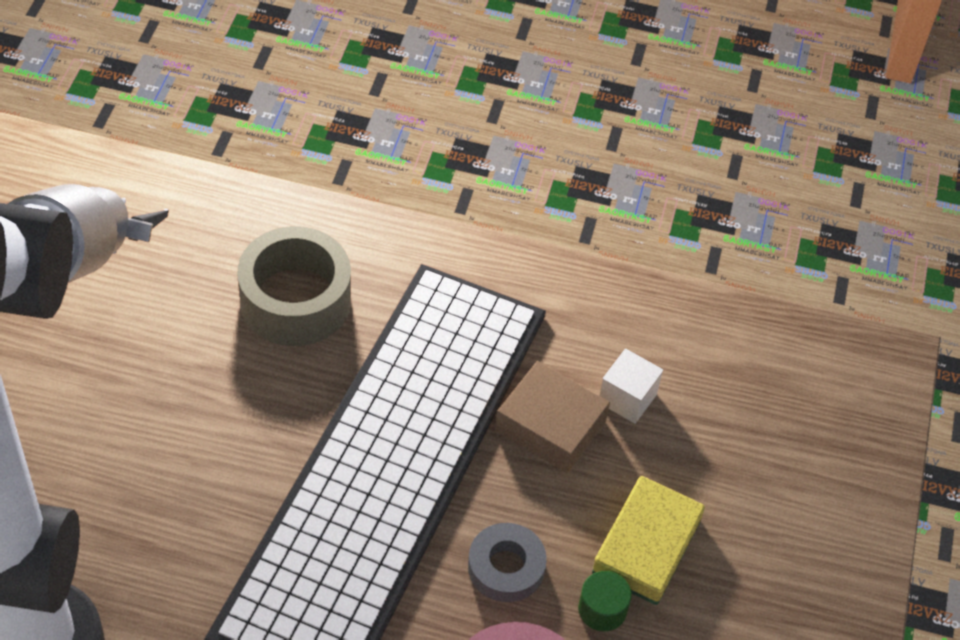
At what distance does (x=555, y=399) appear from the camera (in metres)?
1.550

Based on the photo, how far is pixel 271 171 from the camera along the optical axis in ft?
8.625

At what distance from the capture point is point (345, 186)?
262.0cm

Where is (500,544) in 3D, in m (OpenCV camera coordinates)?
(0.018, 0.193, 1.484)

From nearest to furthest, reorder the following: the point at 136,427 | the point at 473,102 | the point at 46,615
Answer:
the point at 46,615, the point at 136,427, the point at 473,102

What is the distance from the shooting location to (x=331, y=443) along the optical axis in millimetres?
1529

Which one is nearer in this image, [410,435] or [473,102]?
[410,435]

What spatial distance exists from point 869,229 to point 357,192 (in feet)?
2.562

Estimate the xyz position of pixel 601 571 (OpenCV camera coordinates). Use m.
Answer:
(0.102, 0.212, 1.454)

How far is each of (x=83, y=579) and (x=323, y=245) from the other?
1.251ft

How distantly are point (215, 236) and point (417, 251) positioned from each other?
0.197 meters

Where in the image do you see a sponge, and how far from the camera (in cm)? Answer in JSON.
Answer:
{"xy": [650, 538], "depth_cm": 148.1}

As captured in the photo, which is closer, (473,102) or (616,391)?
(616,391)

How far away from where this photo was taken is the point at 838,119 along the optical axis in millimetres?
2760

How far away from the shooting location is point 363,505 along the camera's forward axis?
4.914 ft

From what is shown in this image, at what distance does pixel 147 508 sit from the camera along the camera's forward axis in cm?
150.0

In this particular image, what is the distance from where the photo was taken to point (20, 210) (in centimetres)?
119.6

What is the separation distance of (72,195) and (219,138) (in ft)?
4.494
